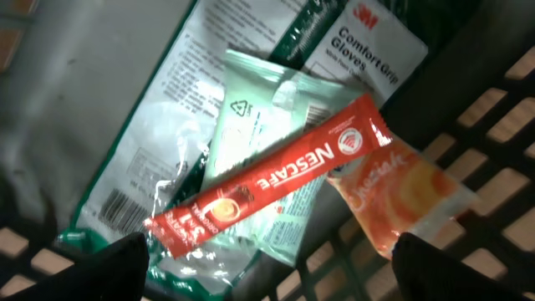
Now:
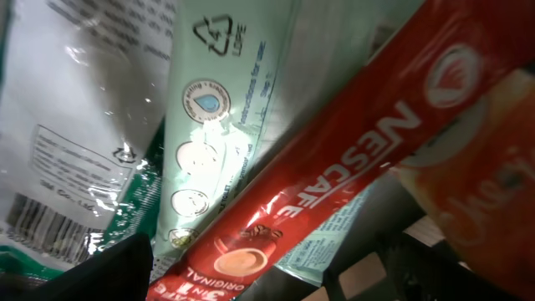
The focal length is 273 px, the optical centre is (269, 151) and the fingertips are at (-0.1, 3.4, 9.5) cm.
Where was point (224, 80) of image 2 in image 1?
[242, 127]
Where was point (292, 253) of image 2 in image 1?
[273, 230]
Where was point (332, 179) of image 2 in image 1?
[289, 171]
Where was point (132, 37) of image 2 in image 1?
[199, 106]
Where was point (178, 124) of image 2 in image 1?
[217, 147]
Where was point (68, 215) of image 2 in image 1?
[140, 203]
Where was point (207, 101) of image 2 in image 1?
[233, 136]
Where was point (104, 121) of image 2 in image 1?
[175, 147]
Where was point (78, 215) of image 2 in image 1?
[146, 203]
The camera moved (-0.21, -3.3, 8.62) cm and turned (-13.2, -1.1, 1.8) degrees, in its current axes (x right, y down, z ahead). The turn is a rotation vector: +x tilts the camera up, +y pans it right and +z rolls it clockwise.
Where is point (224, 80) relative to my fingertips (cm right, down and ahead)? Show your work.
Same point in image 1: (242, 127)
Lens distortion: small, but the shift is too small to rely on once the turn is undone
Depth by eye ≈ 7.9 cm
Right of the camera = (x − centre x) × depth / focal length = (224 − 269) × 7.9 / 273 = -1.3 cm
Down from the camera = (y − centre y) × depth / focal length = (80 − 151) × 7.9 / 273 = -2.1 cm
Offset = (right, down, depth) − fingertips = (-1.3, -2.1, 7.9) − (-0.1, 3.4, 9.5) = (-1.2, -5.5, -1.6) cm
Between the fingers? no
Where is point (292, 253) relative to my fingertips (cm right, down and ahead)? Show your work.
Same point in image 1: (273, 230)
Lens distortion: small
With the camera's turn undone = (273, 230) rotated by (13.2, 1.1, -1.8) degrees = (279, 165)
Disparity in y = 165 − 253 = -88 px
Pixels from centre = 165 − 151 = 14 px
Depth = (focal length × move down − pixels from centre × move ahead) / disparity = (273 × (-3.3) − 14 × 8.62) / (-88) = (-900.9 − 120.68) / (-88) = -1021.58 / (-88) = 11.6 cm
Right of the camera = (x − centre x) × depth / focal length = (292 − 269) × 11.6 / 273 = 1.0 cm
Down from the camera = (y − centre y) × depth / focal length = (253 − 151) × 11.6 / 273 = 4.3 cm
Offset = (right, down, depth) − fingertips = (1.0, 4.3, 11.6) − (-0.1, 3.4, 9.5) = (1.1, 0.9, 2.1) cm
Between the fingers? no
